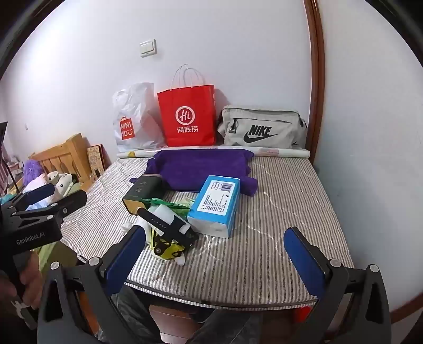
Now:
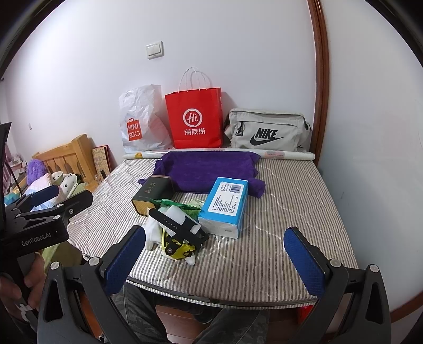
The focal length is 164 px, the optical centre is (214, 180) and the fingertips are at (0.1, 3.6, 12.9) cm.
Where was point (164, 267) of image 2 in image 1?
[153, 268]
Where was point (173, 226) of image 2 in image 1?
[161, 226]
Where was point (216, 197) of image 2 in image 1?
[206, 195]
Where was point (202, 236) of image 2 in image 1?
[192, 235]
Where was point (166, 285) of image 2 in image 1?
[156, 285]
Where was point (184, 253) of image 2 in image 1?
[173, 253]
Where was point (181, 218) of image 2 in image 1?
[170, 217]
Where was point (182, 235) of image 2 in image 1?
[171, 235]
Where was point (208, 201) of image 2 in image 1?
[198, 200]
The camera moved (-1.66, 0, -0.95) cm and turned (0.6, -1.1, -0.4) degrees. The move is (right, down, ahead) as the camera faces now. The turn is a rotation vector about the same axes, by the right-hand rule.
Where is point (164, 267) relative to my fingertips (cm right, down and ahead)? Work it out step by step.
Same point in image 1: (153, 268)
Lens distortion: too large to triangulate
Estimated depth: about 30.7 cm
Right of the camera: about -11.1 cm
Down from the camera: about 19.1 cm
From the fingertips = (right, down, depth) - fingertips = (-11.1, 19.1, 30.7) - (0.1, 3.6, 12.9) = (-11.2, 15.5, 17.8) cm
Would the fingertips close on that exact spot? no
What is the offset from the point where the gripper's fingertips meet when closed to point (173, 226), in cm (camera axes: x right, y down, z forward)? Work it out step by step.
Same point in image 1: (161, 226)
Lens distortion: small
Without the rotation = (161, 226) rotated by (-0.6, 1.1, 0.4) degrees = (164, 227)
Parallax in x = 164 - 173 = -9 px, too small to triangulate
Estimated depth: about 32.2 cm
Right of the camera: about -8.7 cm
Down from the camera: about 9.7 cm
From the fingertips = (right, down, depth) - fingertips = (-8.7, 9.7, 32.2) - (0.1, 3.6, 12.9) = (-8.8, 6.1, 19.3) cm
Would the fingertips close on that exact spot? no
